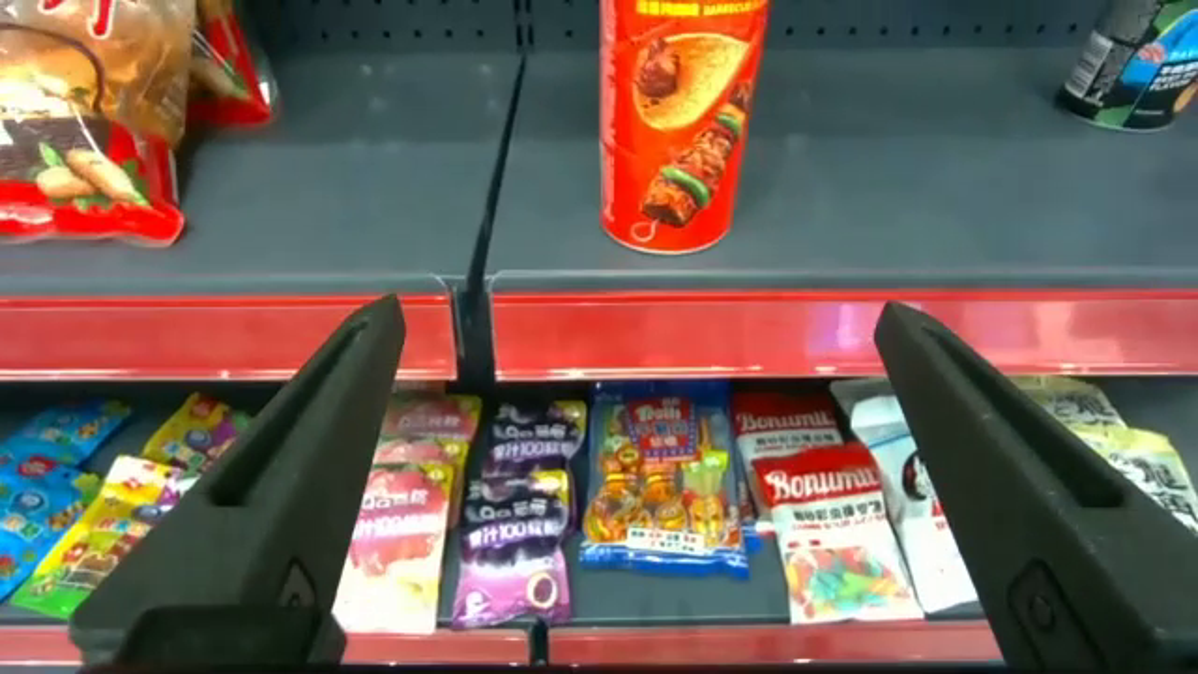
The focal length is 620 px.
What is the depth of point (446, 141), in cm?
37.3
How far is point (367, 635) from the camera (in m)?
0.553
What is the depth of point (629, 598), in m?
0.572
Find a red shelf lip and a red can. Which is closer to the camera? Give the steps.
Red shelf lip: pixel (654, 336), depth ≈ 27.4 cm
Red can: pixel (678, 113), depth ≈ 24.1 cm
Compare the depths: 24.1 < 27.4
Answer: red can
